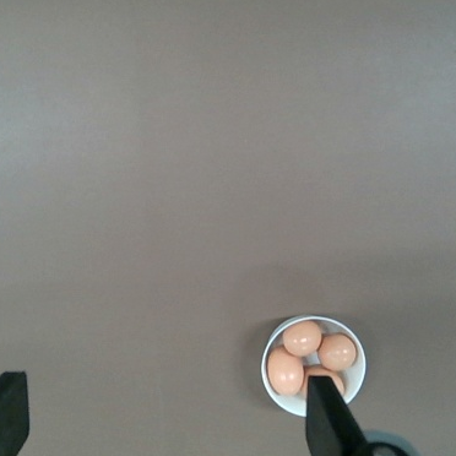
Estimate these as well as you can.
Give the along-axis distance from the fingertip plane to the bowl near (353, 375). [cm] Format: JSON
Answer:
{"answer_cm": 36.5}
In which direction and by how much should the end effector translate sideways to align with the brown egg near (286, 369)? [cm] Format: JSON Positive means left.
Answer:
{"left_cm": -10.9}
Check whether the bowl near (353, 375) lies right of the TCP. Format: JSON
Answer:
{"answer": true}
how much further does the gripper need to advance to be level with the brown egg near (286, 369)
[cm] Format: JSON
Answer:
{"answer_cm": 35.8}
